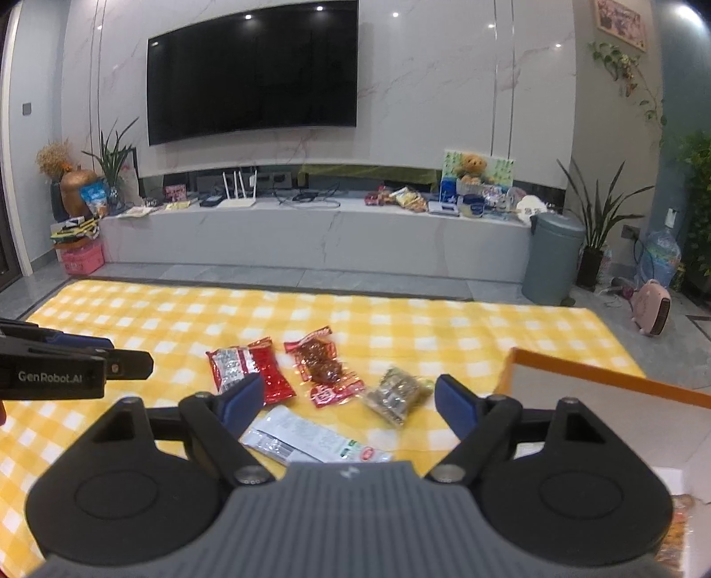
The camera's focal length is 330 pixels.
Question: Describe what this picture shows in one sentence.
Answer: A robot's black gripper faces several packets lying on a checked cloth, with an open box to the right and a wall-mounted TV and potted plants in the background.

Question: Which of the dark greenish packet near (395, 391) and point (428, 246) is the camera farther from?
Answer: Point (428, 246)

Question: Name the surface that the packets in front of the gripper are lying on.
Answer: They are lying on a yellow-and-white checked cloth.

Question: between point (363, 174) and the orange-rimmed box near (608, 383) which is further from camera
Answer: Point (363, 174)

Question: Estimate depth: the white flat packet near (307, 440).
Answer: ~0.30 meters

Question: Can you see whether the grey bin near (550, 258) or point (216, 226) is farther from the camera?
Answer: Point (216, 226)

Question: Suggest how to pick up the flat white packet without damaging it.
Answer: Grip gently by one edge

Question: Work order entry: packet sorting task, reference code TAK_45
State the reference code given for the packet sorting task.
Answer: The reference code is TAK_45.

